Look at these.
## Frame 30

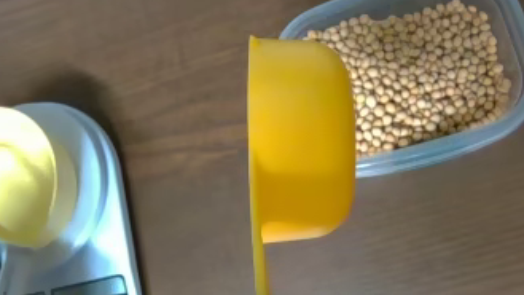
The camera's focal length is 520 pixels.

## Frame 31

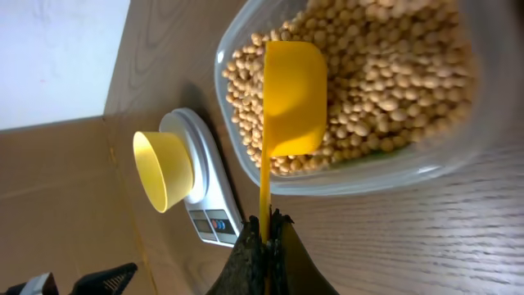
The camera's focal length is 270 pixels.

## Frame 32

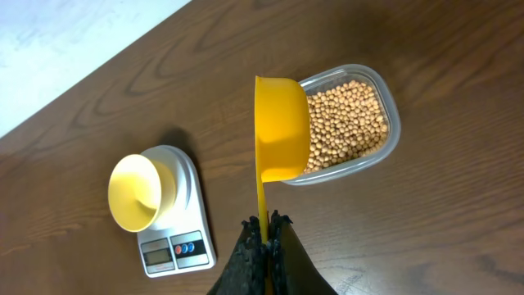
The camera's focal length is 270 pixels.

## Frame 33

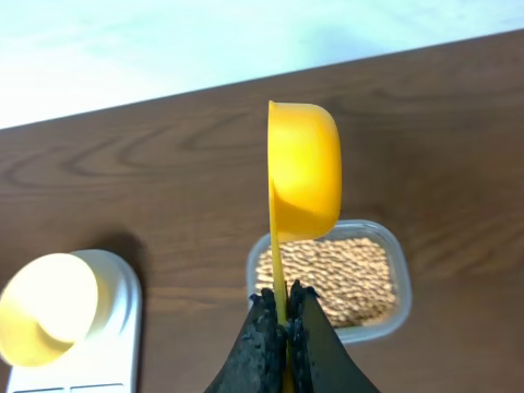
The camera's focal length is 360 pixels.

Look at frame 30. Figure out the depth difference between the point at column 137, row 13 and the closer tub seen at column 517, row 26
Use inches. Roughly 6.0 inches farther from the camera.
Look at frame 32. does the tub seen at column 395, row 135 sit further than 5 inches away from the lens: Yes
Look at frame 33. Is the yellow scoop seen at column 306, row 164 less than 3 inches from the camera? No
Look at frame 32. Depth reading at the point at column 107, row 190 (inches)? It's about 22.4 inches away.
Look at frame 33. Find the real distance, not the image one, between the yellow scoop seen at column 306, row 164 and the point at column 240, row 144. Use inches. Looks like 16.8 inches.
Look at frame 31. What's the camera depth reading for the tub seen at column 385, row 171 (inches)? 4.7 inches.
